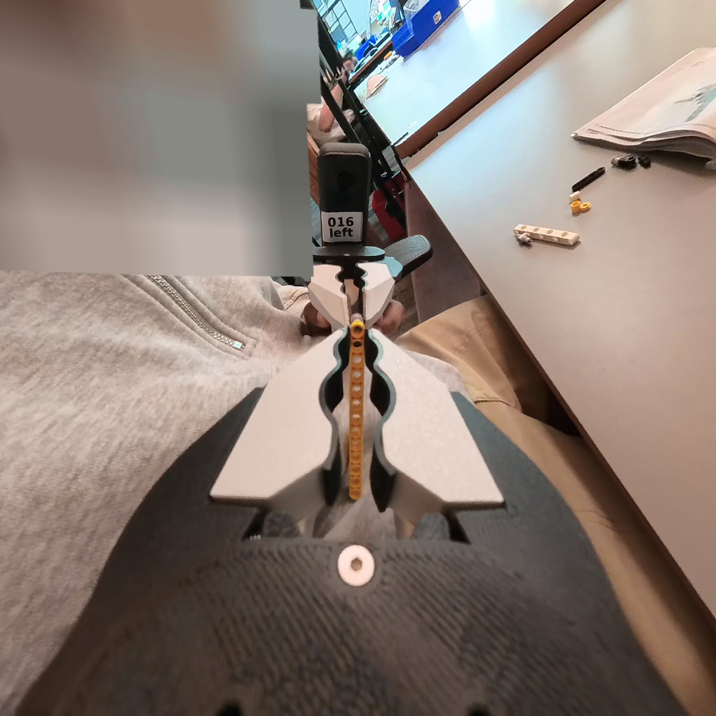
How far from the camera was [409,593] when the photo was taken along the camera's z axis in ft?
0.154

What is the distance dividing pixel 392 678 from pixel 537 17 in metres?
1.021

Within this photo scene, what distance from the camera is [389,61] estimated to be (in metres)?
1.916

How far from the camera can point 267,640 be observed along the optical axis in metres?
0.042

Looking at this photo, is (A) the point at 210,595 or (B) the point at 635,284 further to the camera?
(B) the point at 635,284

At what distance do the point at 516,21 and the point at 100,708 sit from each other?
1.135 meters

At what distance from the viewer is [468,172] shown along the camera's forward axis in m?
0.481

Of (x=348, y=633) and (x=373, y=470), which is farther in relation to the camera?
(x=373, y=470)

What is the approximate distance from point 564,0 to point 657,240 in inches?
28.42

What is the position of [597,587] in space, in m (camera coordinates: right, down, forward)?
(0.041, 0.039, 0.051)

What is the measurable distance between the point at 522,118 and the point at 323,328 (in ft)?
1.639

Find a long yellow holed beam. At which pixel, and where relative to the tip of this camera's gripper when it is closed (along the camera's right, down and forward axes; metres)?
[355, 418], offset (-0.001, 0.045, 0.000)

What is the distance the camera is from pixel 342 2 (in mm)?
3981

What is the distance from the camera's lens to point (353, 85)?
2.963m

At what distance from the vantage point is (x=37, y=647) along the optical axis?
8.8 cm

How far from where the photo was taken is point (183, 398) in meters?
0.151

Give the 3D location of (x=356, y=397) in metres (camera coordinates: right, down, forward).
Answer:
(-0.001, 0.019, 0.148)

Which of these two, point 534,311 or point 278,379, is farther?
point 534,311

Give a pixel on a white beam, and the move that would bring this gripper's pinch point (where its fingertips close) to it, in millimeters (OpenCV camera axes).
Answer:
(548,234), offset (184, -105, 138)
